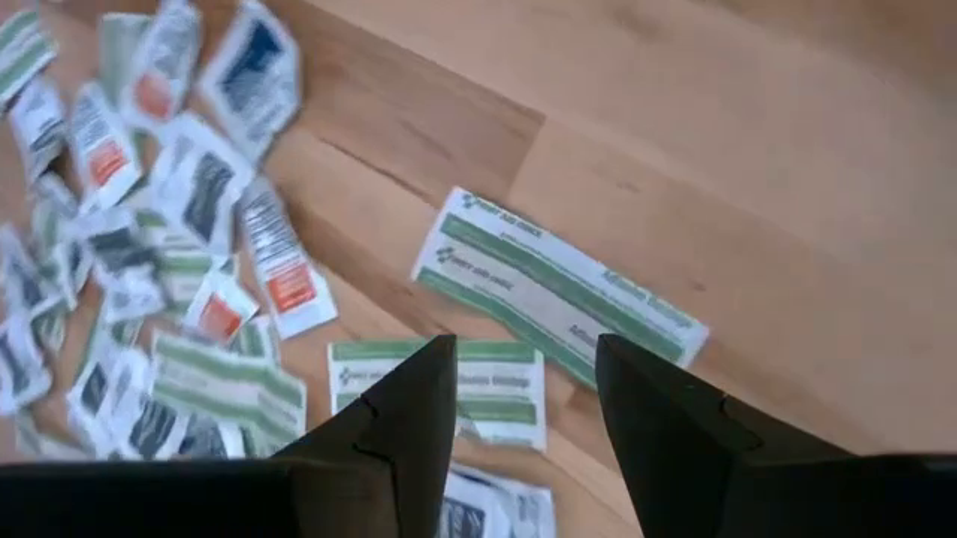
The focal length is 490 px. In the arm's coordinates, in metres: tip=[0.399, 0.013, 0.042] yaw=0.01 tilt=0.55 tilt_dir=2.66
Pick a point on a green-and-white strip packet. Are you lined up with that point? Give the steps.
Green-and-white strip packet: at (494, 260)
Where the gripper would land: (590, 314)
Offset right in the image ≈ -0.033 m
Offset up in the image ≈ 0.016 m
Image right, in the arm's axes = (cos(yaw), sin(yaw)) = (cos(0.01), sin(0.01)) = (1.000, 0.010)
Image up, in the arm's axes = (-sin(yaw), cos(yaw)) = (-0.010, 1.000)
Move = offset right × image right + offset up × image up = -0.033 × (1.000, 0.010) + 0.016 × (-0.010, 1.000) = (-0.033, 0.016) m
Target = tip + move = (0.399, 0.013) + (-0.033, 0.016) = (0.366, 0.029) m
Distance to move = √((-0.033)² + 0.016²) = 0.037 m
Lined up (within 0.02 m)? 0.037 ≥ 0.02, so no
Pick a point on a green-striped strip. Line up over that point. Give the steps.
Green-striped strip: at (459, 229)
Where the gripper would land: (590, 314)
Offset right in the image ≈ -0.046 m
Offset up in the image ≈ 0.026 m
Image right, in the arm's axes = (cos(yaw), sin(yaw)) = (cos(0.01), sin(0.01)) = (1.000, 0.010)
Image up, in the arm's axes = (-sin(yaw), cos(yaw)) = (-0.010, 1.000)
Move = offset right × image right + offset up × image up = -0.046 × (1.000, 0.010) + 0.026 × (-0.010, 1.000) = (-0.046, 0.026) m
Target = tip + move = (0.399, 0.013) + (-0.046, 0.026) = (0.353, 0.039) m
Distance to move = √((-0.046)² + 0.026²) = 0.053 m
Lined up before the move (within 0.02 m)? 0.053 ≥ 0.02, so no
